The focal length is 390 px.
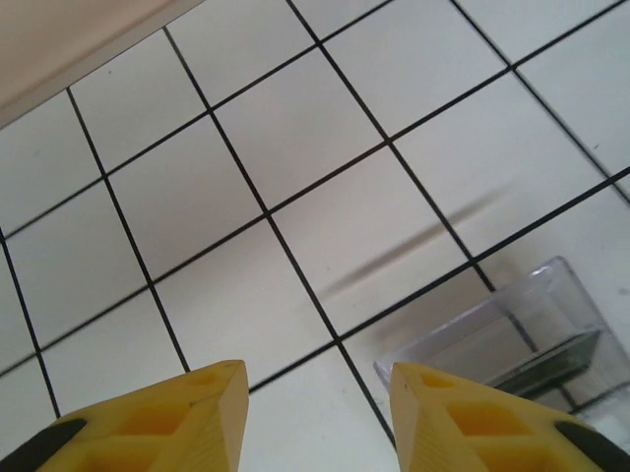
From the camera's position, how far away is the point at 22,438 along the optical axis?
0.27 meters

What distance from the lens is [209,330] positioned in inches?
10.52

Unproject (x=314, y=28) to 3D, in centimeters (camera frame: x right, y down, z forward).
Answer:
(0.1, -16.6, 30.5)

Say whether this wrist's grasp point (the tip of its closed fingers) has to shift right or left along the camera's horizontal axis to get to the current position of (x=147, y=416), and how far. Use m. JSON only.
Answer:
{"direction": "left", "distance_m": 0.032}

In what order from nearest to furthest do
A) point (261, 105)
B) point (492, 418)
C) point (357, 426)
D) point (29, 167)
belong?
point (492, 418) → point (357, 426) → point (261, 105) → point (29, 167)

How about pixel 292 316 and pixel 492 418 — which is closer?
pixel 492 418

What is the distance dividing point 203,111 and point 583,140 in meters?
0.27

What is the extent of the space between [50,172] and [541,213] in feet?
1.22

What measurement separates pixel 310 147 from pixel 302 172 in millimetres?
20

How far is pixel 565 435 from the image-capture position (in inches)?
2.33

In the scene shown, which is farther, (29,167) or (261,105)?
(29,167)

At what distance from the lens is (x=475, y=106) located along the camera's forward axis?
26.8 centimetres

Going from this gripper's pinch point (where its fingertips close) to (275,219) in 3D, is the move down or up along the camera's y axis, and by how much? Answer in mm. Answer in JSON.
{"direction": "up", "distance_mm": 47}

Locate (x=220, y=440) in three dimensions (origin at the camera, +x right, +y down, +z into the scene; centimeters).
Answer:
(-1.7, 3.8, 7.2)

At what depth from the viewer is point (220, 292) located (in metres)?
0.27

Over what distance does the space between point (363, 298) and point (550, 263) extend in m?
0.12

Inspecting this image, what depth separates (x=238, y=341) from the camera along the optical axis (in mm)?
262

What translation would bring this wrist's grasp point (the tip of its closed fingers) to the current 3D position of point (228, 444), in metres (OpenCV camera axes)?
(-0.019, 0.008, -0.015)

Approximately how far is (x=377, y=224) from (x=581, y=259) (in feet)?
0.41

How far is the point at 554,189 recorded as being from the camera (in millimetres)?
247

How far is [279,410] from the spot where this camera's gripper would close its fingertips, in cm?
17.3

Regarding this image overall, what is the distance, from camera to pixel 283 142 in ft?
0.95

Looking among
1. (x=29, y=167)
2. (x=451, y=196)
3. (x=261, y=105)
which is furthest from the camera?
(x=29, y=167)

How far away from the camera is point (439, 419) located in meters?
0.06

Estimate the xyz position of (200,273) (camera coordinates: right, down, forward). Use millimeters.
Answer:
(-80, 25, 277)

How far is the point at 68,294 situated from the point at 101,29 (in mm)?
224

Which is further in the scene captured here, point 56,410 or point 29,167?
point 29,167
